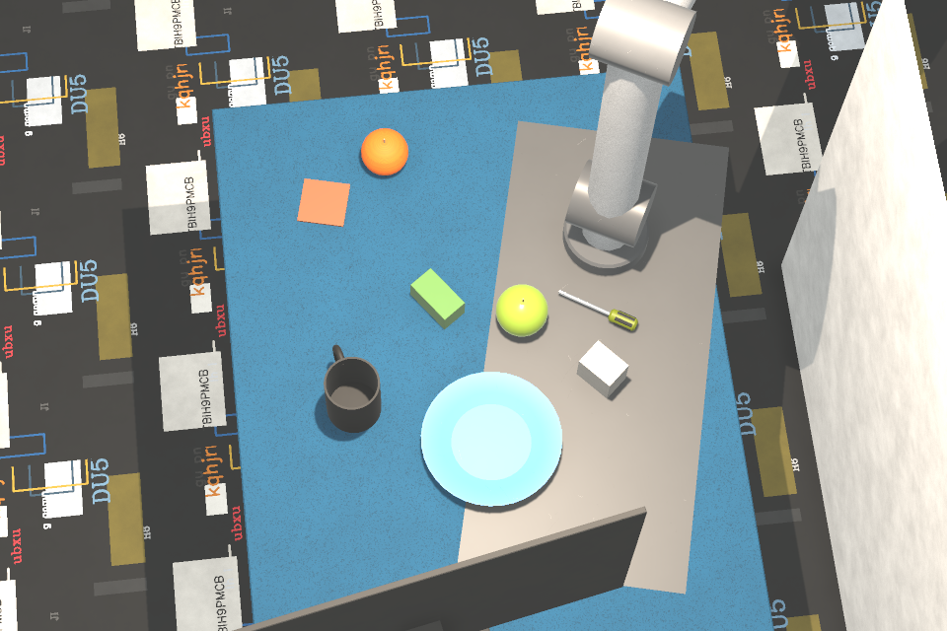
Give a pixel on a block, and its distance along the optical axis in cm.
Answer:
(602, 369), 314.4 cm

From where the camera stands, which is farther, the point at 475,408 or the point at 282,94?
the point at 282,94

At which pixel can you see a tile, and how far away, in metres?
(324, 202), 3.285 metres

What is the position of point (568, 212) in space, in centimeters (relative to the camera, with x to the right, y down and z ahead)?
(13.5, -14.6, 313.9)

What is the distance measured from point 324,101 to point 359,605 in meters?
1.012

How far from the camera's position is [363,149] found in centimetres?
326.9

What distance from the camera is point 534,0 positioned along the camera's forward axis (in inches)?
174.41

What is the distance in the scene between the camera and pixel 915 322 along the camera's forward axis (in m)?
3.282

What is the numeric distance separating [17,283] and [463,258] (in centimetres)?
125.4

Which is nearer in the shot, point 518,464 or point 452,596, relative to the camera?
point 452,596

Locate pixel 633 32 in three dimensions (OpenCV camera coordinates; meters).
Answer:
(0.191, -0.339, 2.651)

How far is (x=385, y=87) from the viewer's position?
4.352 m

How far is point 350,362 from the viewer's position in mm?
3104

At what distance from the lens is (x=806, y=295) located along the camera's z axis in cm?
402.9

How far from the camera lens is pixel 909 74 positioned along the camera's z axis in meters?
3.201

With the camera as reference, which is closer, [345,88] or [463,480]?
[463,480]

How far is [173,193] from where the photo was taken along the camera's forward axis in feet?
13.975

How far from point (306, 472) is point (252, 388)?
14.9 centimetres

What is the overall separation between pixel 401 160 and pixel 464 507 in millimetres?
527
